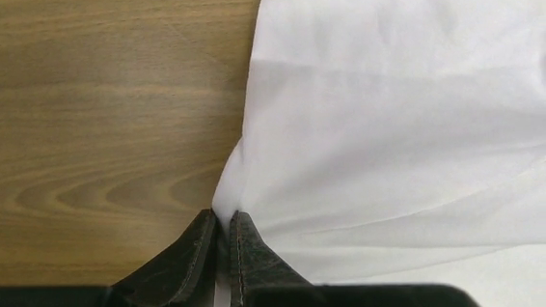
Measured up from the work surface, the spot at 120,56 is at 0.0 cm.
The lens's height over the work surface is 19.7 cm.
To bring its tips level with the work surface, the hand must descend 5.6 cm.
